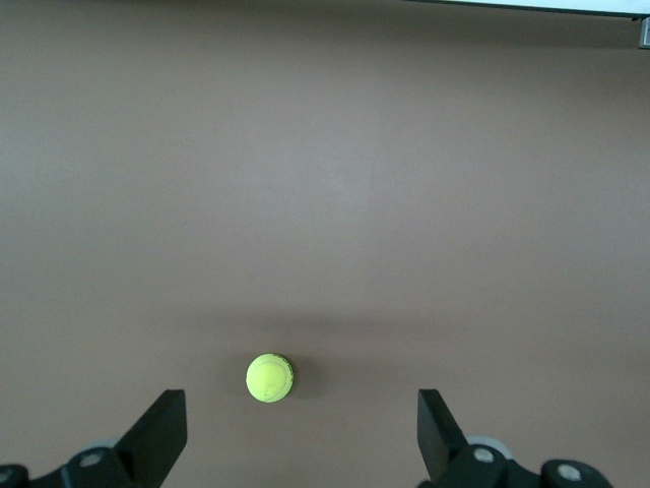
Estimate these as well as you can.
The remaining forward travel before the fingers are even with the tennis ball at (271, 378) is 37 cm.
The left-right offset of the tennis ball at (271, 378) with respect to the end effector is 7 cm left.
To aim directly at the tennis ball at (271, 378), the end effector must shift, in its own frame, down.
